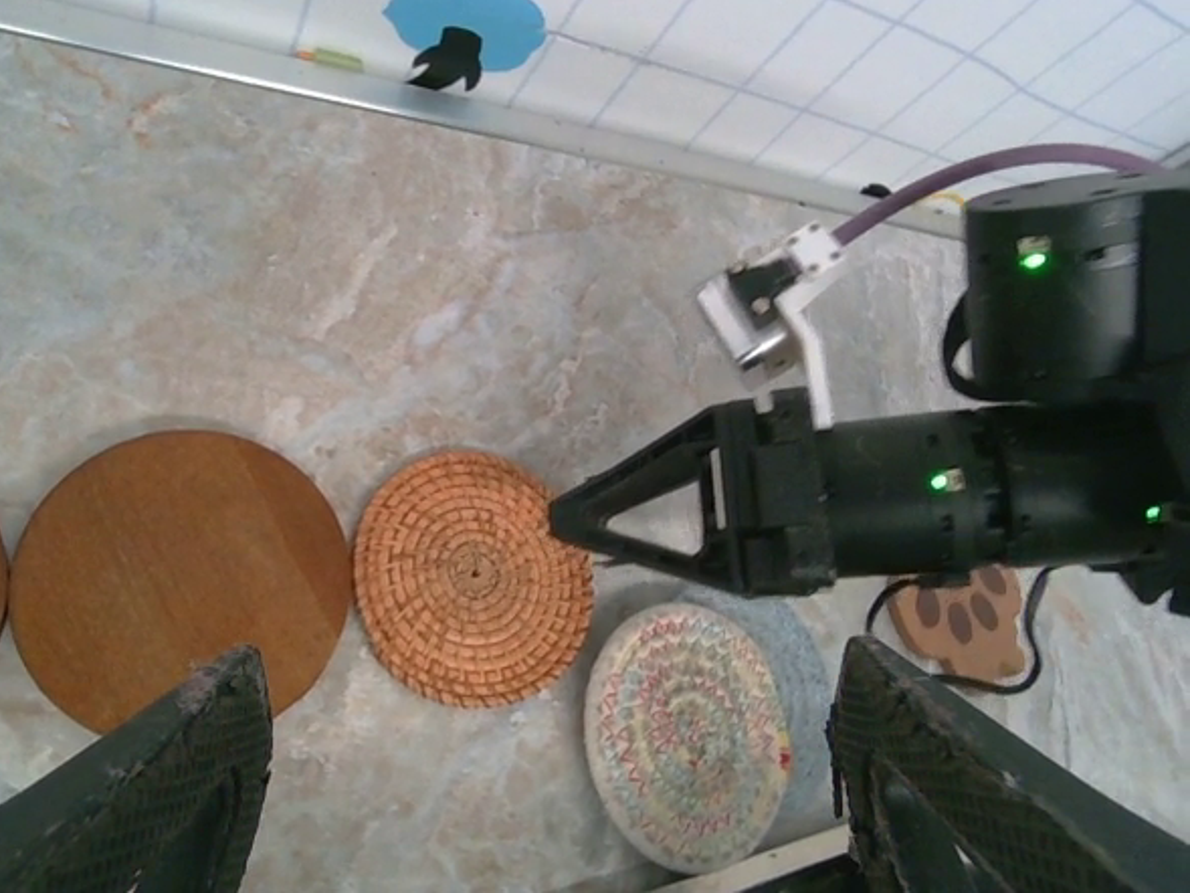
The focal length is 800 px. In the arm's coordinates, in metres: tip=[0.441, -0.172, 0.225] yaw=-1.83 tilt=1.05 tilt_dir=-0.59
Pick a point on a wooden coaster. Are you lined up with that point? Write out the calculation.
Wooden coaster: at (186, 544)
Spot straight below the gripper: (239, 775)
Gap right in the image: about -0.032 m
Gap up in the image: about 0.072 m
Image right, in the arm's axes = (cos(yaw), sin(yaw)) = (cos(-1.83), sin(-1.83)) = (-0.256, -0.967)
Image up, in the arm's axes = (-sin(yaw), cos(yaw)) = (0.967, -0.256)
Move = gap right * image right + gap up * image up = -0.032 * (-0.256, -0.967) + 0.072 * (0.967, -0.256) = (0.078, 0.013) m
Target = tip + move = (0.441, -0.172) + (0.078, 0.013) = (0.519, -0.159) m
Distance to move = sqrt(0.078^2 + 0.013^2) = 0.079 m
Lined up (within 0.02 m)? 0.079 >= 0.02, so no
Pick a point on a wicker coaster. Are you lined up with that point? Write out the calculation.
Wicker coaster: at (473, 601)
Spot straight below the gripper: (239, 775)
Gap right in the image: about 0.080 m
Gap up in the image: about 0.067 m
Image right, in the arm's axes = (cos(yaw), sin(yaw)) = (cos(-1.83), sin(-1.83)) = (-0.256, -0.967)
Image up, in the arm's axes = (-sin(yaw), cos(yaw)) = (0.967, -0.256)
Move = gap right * image right + gap up * image up = 0.080 * (-0.256, -0.967) + 0.067 * (0.967, -0.256) = (0.044, -0.095) m
Target = tip + move = (0.441, -0.172) + (0.044, -0.095) = (0.485, -0.267) m
Distance to move = sqrt(0.044^2 + (-0.095)^2) = 0.105 m
Lined up (within 0.02 m)? 0.105 >= 0.02, so no
